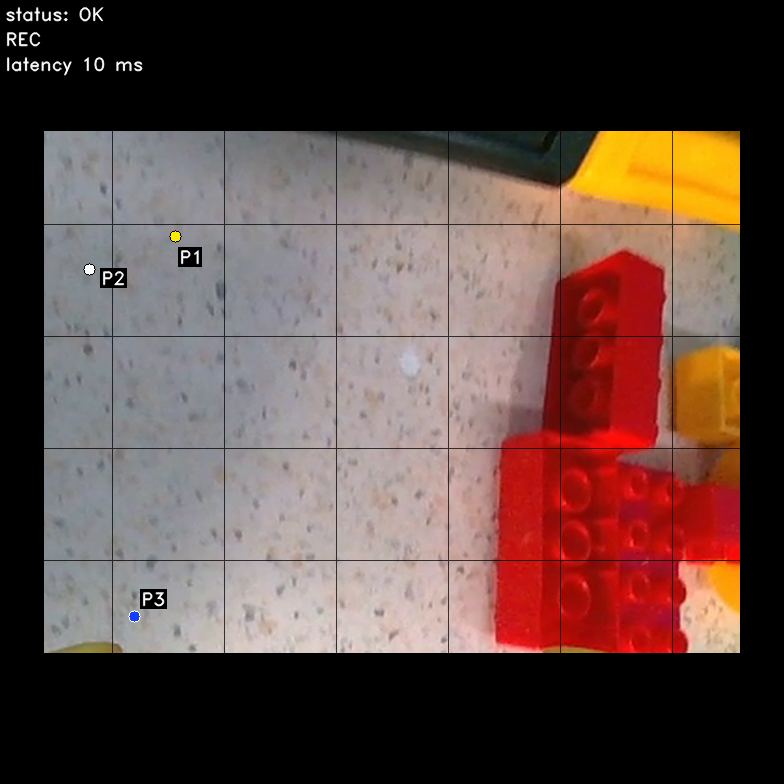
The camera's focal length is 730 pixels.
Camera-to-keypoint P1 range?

Around 20.1 centimeters

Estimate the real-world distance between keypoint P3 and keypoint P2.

Around 9.1 centimeters

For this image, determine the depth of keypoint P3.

Around 17.3 centimeters

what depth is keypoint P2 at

Around 18.6 centimeters

